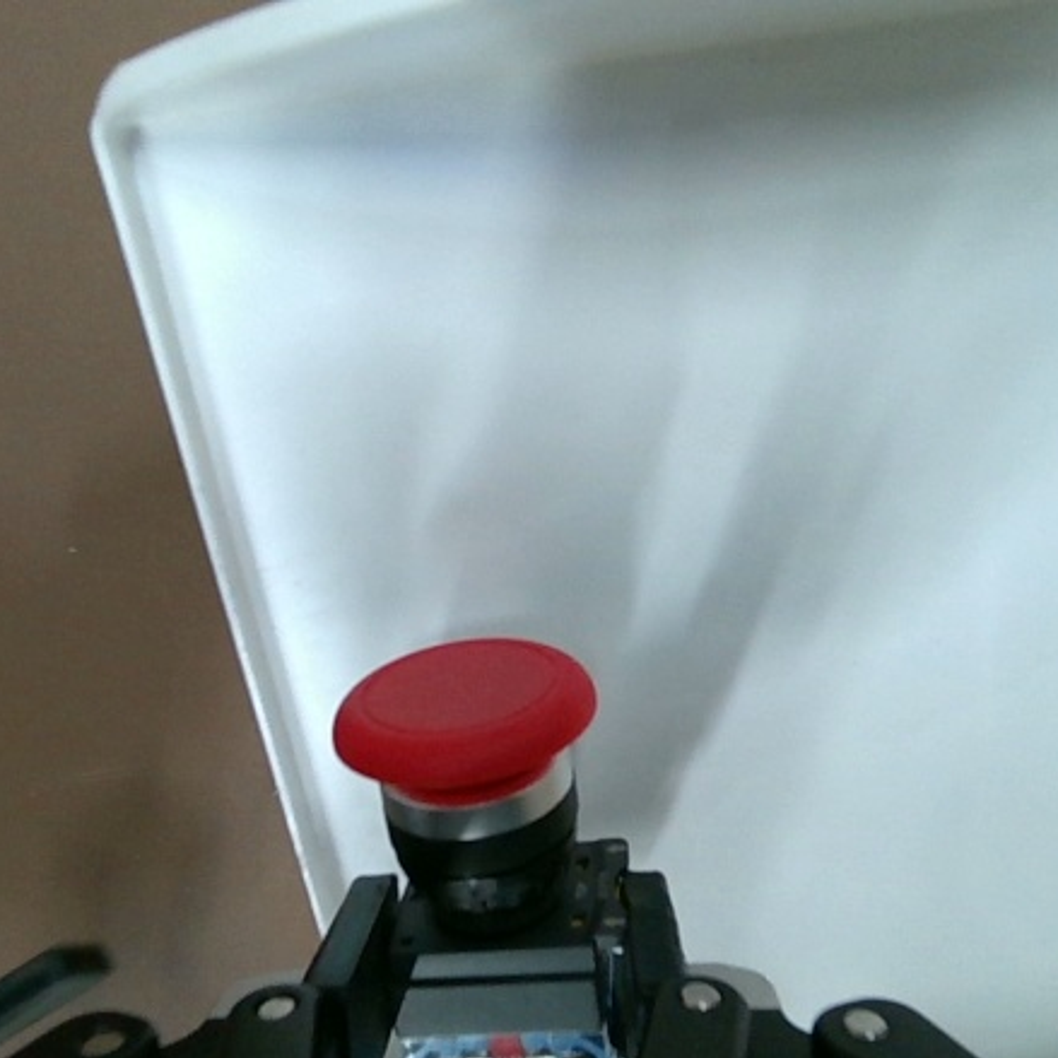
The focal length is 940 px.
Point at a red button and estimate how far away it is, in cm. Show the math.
Pixel: (459, 724)
Opposite edges: (336, 723), (586, 723)
Size in the image = 586 - 336 = 250 px
Real size ≈ 3.8 cm
Depth = focal length * real size / size in the image = 940 * 3.8 / 250 = 14.3 cm
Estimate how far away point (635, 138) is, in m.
0.23
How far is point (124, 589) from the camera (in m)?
0.32
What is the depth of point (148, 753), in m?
0.34
